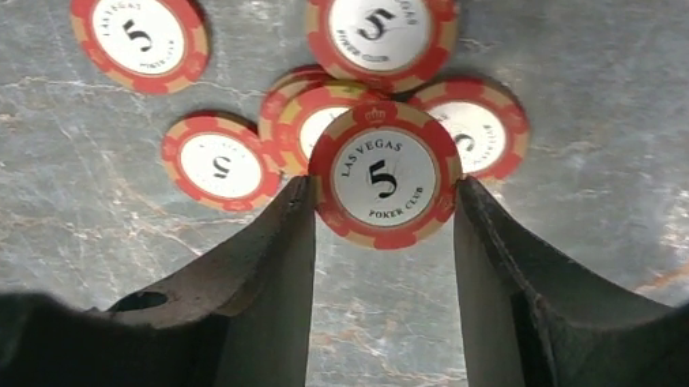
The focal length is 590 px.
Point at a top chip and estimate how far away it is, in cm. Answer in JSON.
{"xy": [381, 7], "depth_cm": 15.3}
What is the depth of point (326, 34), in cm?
15.8
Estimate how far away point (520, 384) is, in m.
0.07
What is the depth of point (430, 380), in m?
0.25
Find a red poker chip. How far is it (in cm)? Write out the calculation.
Pixel: (386, 160)
Opposite edges: (369, 247), (399, 104)
Size in pixels = √((399 − 369)² + (247 − 104)²) = 146 px
Real size ≈ 3.8 cm
Depth = focal length × real size ÷ size in pixels = 590 × 3.8 ÷ 146 = 15.4 cm
